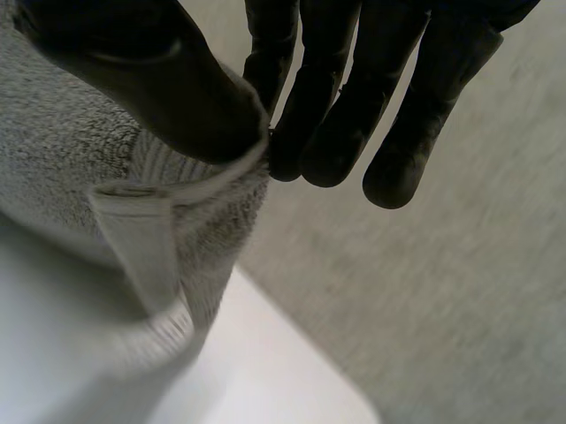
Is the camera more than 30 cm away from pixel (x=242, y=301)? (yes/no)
yes
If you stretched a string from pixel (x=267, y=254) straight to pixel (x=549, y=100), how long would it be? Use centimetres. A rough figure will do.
Estimated: 56 cm.
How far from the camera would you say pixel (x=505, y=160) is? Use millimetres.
That's 587 mm.
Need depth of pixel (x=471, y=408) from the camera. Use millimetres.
It's about 630 mm away.
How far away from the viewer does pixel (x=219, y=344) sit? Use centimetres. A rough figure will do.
49 cm from the camera.
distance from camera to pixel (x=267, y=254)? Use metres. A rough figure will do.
I'd estimate 0.70 m.
